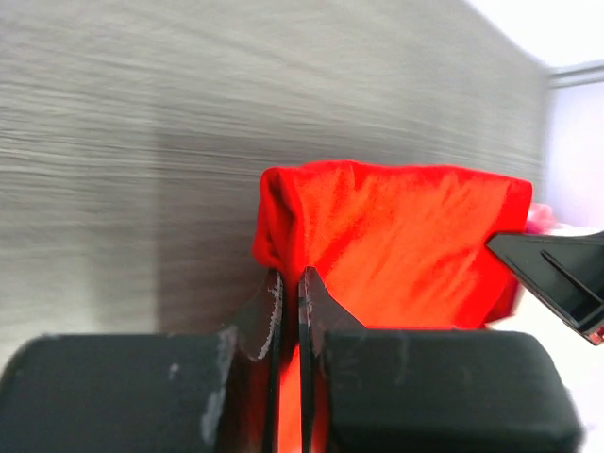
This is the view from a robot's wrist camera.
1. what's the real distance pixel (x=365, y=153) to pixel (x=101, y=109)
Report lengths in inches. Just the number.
7.6
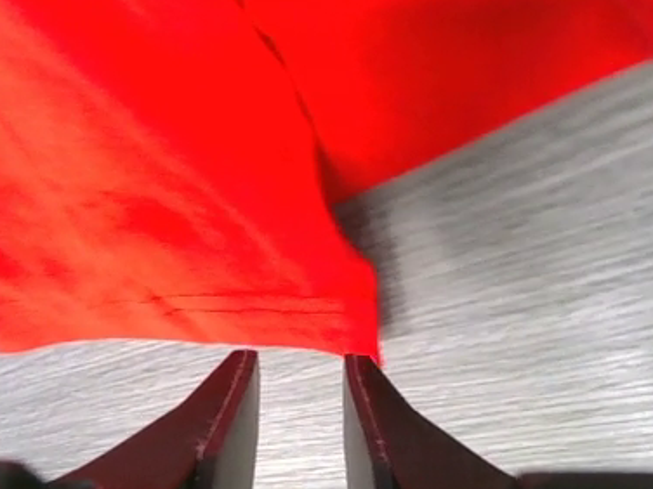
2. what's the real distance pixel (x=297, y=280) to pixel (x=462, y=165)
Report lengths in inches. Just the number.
2.1
